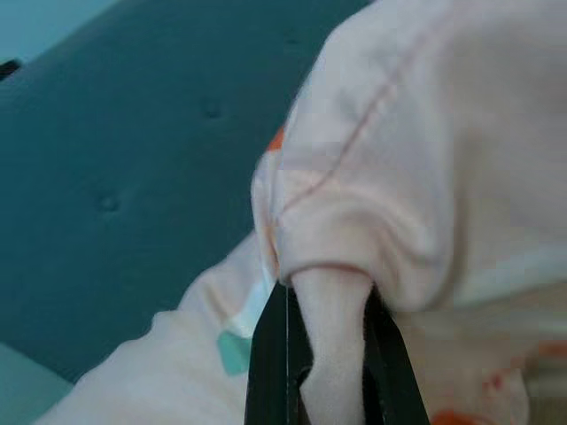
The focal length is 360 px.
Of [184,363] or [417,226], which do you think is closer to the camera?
[417,226]

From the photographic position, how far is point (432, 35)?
0.283 ft

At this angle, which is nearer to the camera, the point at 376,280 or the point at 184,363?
the point at 376,280

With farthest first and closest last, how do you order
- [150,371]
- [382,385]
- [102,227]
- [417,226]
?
[102,227] → [150,371] → [417,226] → [382,385]

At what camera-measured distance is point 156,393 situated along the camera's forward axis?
128 mm

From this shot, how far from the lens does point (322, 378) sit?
0.063 m

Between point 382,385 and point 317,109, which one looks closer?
point 382,385

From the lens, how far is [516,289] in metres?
0.087

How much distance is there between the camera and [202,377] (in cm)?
13.8

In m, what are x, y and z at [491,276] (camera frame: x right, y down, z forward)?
(0.051, 0.017, 0.087)

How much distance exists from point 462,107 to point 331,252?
0.048 m

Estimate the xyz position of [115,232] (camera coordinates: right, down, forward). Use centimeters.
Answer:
(-25.0, 3.6, 53.2)

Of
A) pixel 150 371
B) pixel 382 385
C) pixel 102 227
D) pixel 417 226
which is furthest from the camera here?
pixel 102 227

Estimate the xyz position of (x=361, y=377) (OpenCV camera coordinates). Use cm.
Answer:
(1.4, 3.0, 6.4)

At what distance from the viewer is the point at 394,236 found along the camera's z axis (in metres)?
0.083

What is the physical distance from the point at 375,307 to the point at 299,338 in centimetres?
1.7

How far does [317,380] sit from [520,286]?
5.8 cm

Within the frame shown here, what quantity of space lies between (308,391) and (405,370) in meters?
0.018

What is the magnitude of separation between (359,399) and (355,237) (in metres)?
0.030

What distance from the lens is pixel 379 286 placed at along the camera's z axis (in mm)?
75

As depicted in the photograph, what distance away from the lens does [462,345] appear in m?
0.099

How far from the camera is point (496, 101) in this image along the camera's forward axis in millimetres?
83
